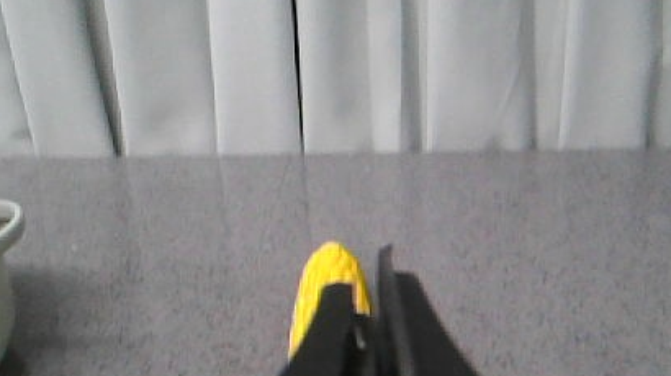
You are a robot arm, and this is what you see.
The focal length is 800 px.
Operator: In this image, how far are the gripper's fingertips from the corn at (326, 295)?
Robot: Something like 0.5 inches.
